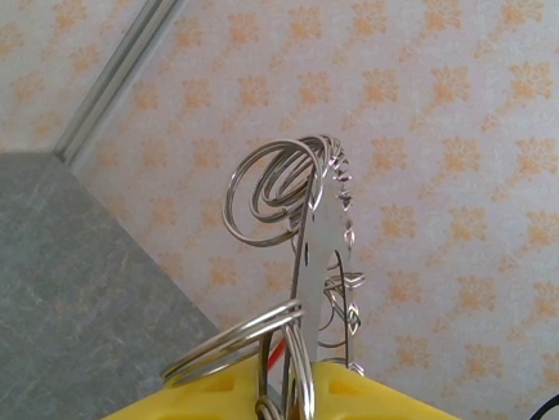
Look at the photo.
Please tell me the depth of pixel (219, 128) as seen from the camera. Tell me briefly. It's 785 mm away.
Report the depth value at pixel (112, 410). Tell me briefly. The camera is 519 mm from pixel (112, 410).
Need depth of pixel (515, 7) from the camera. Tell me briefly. I'd say 627 mm.
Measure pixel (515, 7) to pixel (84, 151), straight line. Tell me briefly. I get 694 mm.
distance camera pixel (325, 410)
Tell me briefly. Pixel (325, 410) sits about 73 mm away.
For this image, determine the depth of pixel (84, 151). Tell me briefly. About 867 mm from the camera.
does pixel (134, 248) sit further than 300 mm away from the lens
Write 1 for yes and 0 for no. 1
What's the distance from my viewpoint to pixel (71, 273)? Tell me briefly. It's roughly 631 mm from the lens.
